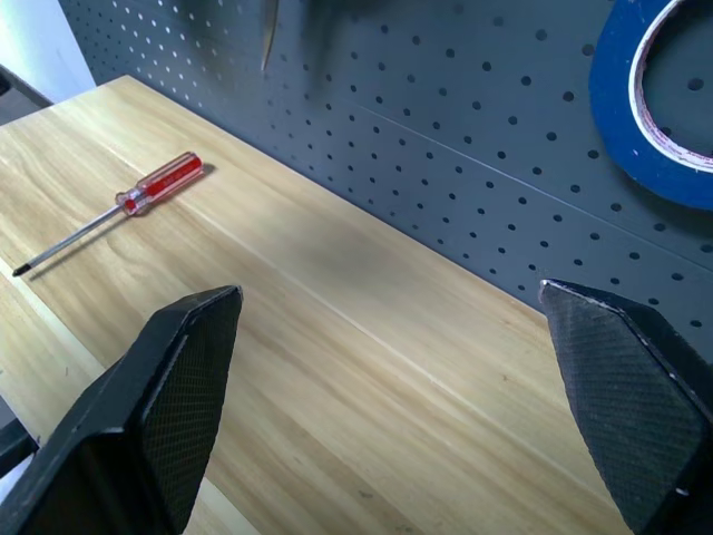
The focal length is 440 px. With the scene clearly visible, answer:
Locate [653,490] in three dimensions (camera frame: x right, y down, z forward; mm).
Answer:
(46, 34, 65)

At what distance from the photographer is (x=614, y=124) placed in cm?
22.4

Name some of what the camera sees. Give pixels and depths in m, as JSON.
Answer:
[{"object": "red-handled screwdriver", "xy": [156, 183], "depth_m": 0.410}]

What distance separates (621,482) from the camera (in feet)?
0.236

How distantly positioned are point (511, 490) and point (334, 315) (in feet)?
0.540

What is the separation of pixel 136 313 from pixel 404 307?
20.7 centimetres

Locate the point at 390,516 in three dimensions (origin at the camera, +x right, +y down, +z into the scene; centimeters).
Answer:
(2.4, 14.7, 25.1)

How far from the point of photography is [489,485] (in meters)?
0.262

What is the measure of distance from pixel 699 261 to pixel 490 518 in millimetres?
192

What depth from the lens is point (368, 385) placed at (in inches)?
11.88

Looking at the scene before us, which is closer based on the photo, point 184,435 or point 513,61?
point 184,435

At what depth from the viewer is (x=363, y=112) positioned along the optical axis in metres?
0.350

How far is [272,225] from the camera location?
0.395m

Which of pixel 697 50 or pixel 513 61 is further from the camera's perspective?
pixel 513 61

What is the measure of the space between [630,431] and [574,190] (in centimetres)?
24.1

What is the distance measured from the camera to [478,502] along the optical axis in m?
0.256

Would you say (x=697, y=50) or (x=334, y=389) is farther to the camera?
(x=334, y=389)

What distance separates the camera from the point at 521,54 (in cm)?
24.4
